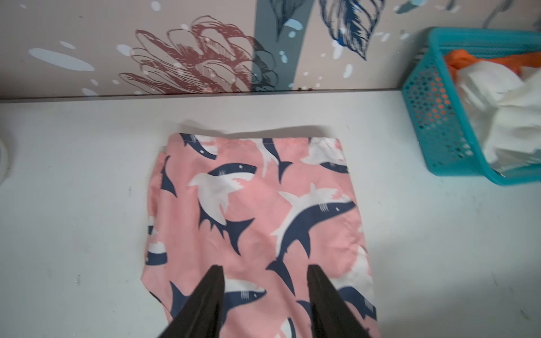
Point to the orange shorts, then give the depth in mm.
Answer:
[459, 58], 334 mm

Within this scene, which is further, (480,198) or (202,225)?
(480,198)

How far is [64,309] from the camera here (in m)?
0.233

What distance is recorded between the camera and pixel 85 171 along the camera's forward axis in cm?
28.0

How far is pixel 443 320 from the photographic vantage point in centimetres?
29.6

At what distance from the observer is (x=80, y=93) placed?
32.3 centimetres

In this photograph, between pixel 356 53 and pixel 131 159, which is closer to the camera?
pixel 131 159

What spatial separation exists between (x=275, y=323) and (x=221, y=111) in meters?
0.313

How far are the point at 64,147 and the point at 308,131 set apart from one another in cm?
39.2

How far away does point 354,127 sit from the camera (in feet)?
1.214

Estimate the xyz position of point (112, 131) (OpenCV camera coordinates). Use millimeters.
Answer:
(-249, -52, 302)

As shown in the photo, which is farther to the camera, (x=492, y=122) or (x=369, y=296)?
(x=492, y=122)

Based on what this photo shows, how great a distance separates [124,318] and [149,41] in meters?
0.351

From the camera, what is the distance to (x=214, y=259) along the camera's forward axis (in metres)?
0.254

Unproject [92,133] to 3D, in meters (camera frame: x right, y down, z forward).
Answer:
(-0.276, -0.047, 0.296)

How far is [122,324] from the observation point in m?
0.238

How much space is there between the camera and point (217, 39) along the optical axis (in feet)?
0.928

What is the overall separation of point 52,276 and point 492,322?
651mm
